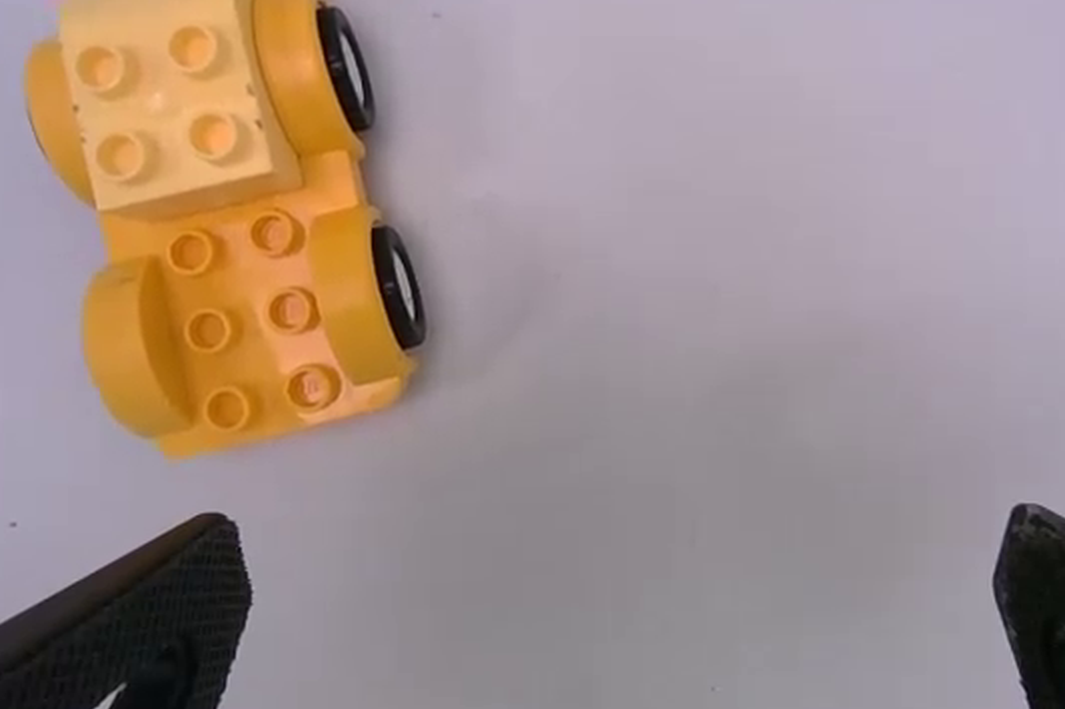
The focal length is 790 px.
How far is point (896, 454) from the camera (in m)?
0.187
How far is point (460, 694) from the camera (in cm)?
17.6
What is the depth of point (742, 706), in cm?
18.1
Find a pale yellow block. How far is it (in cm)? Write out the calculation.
Location: (182, 134)
Edges: (76, 117), (261, 73)
Size in pixels = sqrt((261 - 76)**2 + (117 - 73)**2) = 190 px
True size ~ 3.2 cm
Distance from the camera = focal length * true size / size in pixels = 790 * 3.2 / 190 = 13.3 cm
